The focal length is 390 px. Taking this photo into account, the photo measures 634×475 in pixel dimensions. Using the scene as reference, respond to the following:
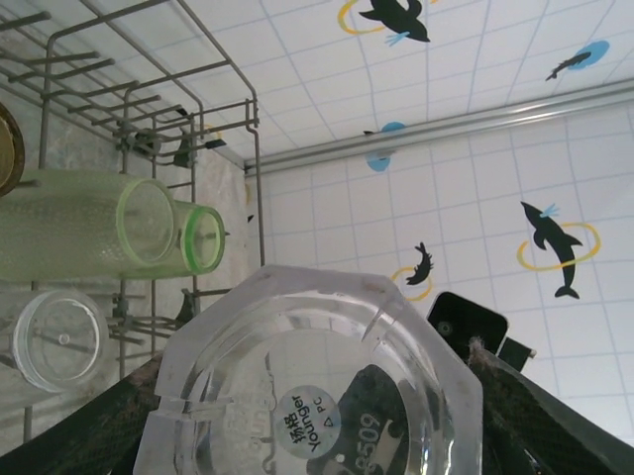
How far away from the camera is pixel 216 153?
68.3cm

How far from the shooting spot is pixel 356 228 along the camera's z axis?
2.592 ft

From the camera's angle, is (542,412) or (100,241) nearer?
(542,412)

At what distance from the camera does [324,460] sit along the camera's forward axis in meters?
0.081

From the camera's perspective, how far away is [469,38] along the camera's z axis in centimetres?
51.7

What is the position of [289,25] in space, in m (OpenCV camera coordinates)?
(-0.031, -0.255, 0.459)

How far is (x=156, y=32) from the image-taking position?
0.444 meters

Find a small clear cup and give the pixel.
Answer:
[59,341]

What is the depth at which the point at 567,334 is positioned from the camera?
0.666 metres

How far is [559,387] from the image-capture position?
65.9 centimetres

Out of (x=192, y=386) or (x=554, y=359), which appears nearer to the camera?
(x=192, y=386)

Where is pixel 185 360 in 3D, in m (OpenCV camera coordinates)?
(-0.026, 0.025, 0.078)

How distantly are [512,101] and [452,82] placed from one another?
160mm

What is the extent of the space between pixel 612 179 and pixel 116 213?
2.583 ft

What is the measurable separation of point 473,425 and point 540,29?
60.4cm

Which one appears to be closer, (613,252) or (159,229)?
(159,229)

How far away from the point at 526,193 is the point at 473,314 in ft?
1.936

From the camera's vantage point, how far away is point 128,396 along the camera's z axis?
7.1 centimetres
